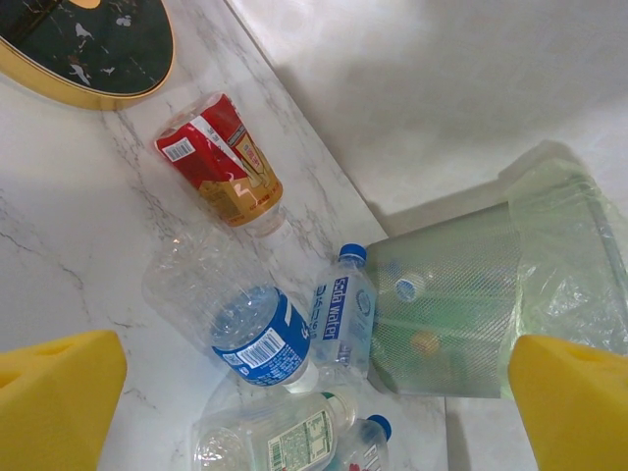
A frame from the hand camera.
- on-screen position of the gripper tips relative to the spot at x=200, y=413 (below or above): above
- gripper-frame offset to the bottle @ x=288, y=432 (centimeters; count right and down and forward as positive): -1.8, 16.4, 8.6
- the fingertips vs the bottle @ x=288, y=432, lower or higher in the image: higher
